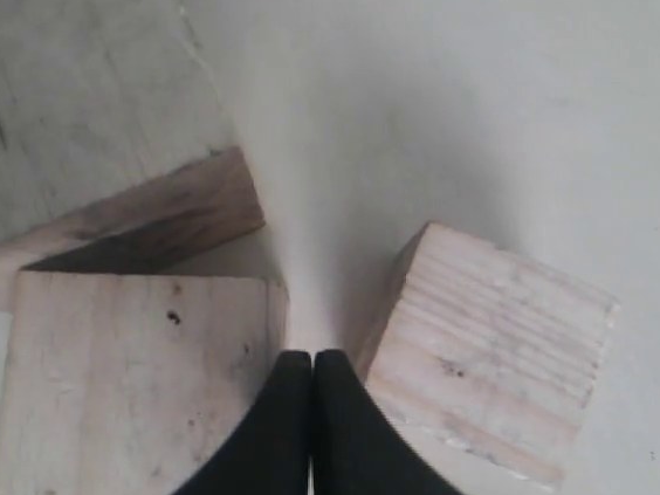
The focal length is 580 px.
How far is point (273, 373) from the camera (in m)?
0.104
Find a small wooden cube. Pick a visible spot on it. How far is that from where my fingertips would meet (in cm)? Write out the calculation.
Where the fingertips would meet: pixel (306, 386), depth ≈ 12.0 cm
Small wooden cube: pixel (487, 339), depth ≈ 13.9 cm
Forward = object depth − fingertip depth = 13.9 − 12.0 = 1.9 cm
Right of the fingertips ≈ 4.3 cm
Down from the fingertips ≈ -0.6 cm
Straight-line distance = √(forward² + right² + down²) = √(1.9² + 4.3² + (-0.6)²) = 4.7 cm
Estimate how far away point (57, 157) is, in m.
0.118
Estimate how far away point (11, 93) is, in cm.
12.1
